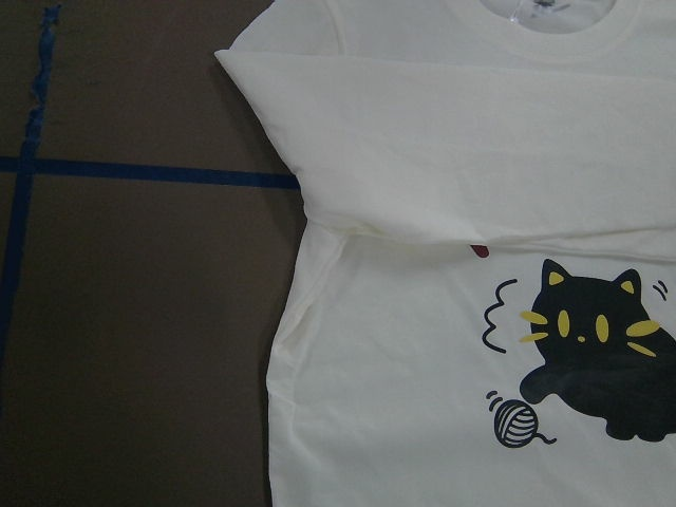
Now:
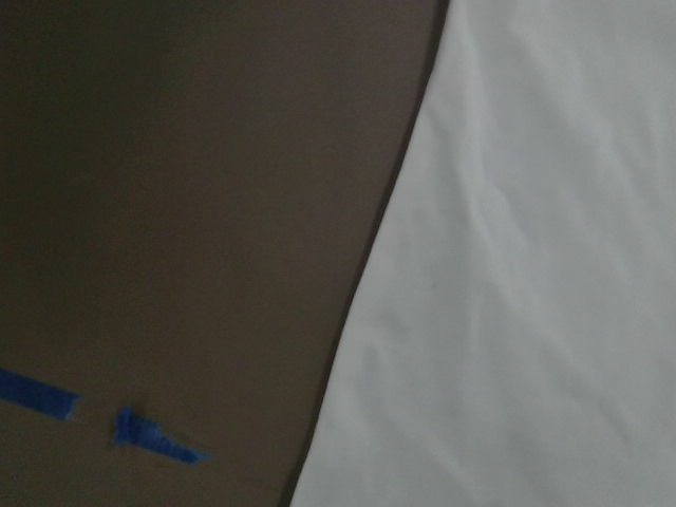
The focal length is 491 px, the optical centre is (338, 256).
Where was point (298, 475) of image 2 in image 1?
out of view
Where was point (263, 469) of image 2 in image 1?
out of view
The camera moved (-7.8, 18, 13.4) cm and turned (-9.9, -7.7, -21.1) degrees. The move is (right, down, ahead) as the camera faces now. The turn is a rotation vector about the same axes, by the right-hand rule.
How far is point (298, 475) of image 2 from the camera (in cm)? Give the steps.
Same point in image 1: out of view, so can't triangulate
Depth ≈ 17.9 cm
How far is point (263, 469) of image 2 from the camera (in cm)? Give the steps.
Same point in image 1: out of view, so can't triangulate
Depth ≈ 17.8 cm
